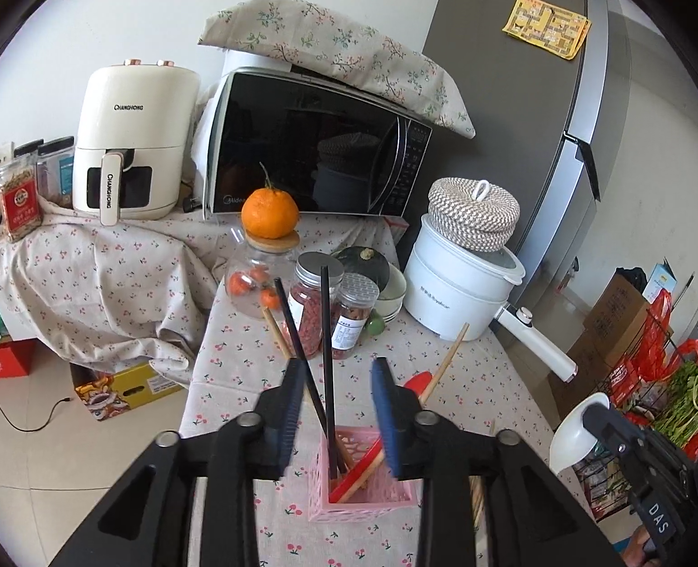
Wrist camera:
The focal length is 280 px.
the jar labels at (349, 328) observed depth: 372mm
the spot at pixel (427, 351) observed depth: 482mm
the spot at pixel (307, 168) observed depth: 479mm
